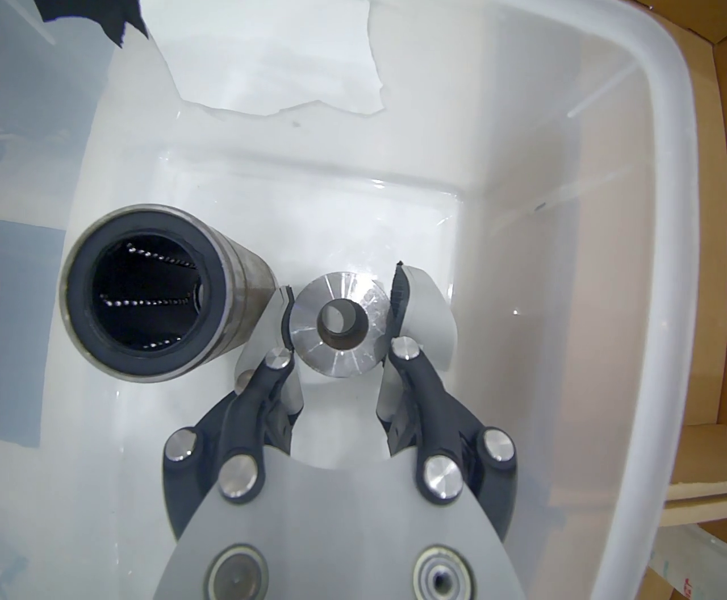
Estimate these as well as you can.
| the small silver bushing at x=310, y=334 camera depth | 96 millimeters. |
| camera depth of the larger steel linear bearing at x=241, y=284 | 83 millimeters. |
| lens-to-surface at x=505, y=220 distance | 120 millimeters. |
